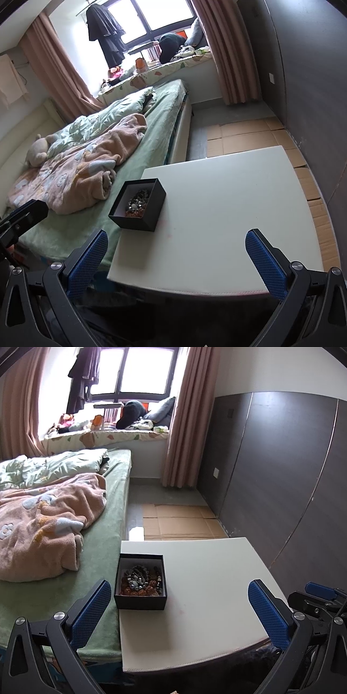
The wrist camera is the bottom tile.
Question: For this image, determine the depth of the white table near 212,587. I need it in cm. No need to be exact. Spell it out.
Answer: thirty-nine centimetres

Question: What is the Euclidean distance between the surface at 267,555 and the bed near 43,517 (cm)? No need to be exact. Spell it out.
Answer: one hundred eight centimetres

Question: Give me the range from the camera to the bed near 43,517. I need it in cm. No need to be exact. Spell it out.
Answer: thirty-six centimetres

